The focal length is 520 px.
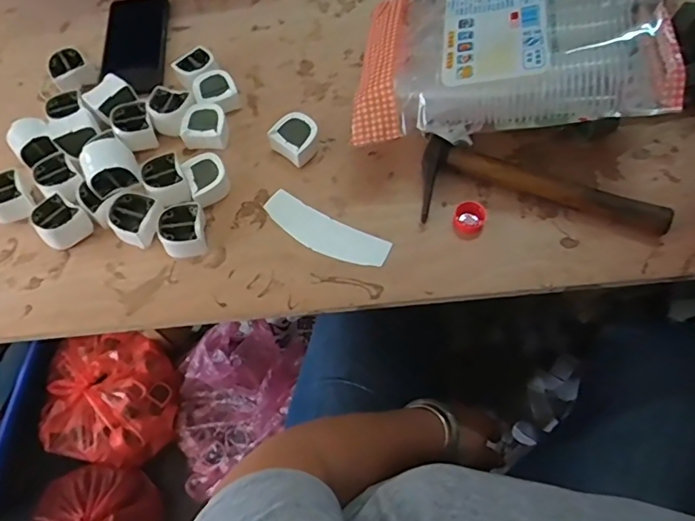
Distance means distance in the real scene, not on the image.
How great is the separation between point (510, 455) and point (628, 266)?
2.365 ft

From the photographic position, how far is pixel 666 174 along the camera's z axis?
0.523 m

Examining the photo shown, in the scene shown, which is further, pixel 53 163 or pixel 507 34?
pixel 53 163

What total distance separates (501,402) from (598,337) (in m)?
0.246

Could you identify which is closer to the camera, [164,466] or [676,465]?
[676,465]

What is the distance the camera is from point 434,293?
49.4cm

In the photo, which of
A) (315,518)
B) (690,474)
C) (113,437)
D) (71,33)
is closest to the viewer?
(315,518)

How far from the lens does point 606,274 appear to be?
1.596 feet

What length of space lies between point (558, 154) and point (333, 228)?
246mm

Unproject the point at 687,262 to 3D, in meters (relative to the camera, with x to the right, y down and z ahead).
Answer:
(0.313, 0.002, 0.482)

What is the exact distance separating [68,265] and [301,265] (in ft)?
0.799

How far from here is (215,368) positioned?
99.3 cm

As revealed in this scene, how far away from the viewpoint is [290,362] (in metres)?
1.055

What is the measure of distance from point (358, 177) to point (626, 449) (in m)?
0.403

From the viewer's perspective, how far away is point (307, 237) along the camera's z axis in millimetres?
533

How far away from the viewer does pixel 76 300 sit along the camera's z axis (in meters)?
0.521

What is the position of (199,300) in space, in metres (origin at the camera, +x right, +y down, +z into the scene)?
(-0.144, 0.039, 0.511)

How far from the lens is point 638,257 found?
1.607 feet

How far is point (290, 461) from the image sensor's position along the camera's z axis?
1.215 feet

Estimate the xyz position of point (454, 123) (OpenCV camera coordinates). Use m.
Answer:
(0.105, -0.135, 0.515)

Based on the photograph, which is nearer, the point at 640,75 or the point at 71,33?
the point at 640,75

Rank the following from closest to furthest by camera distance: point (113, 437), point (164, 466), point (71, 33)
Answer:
point (71, 33) → point (113, 437) → point (164, 466)

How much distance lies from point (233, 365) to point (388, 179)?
1.823ft
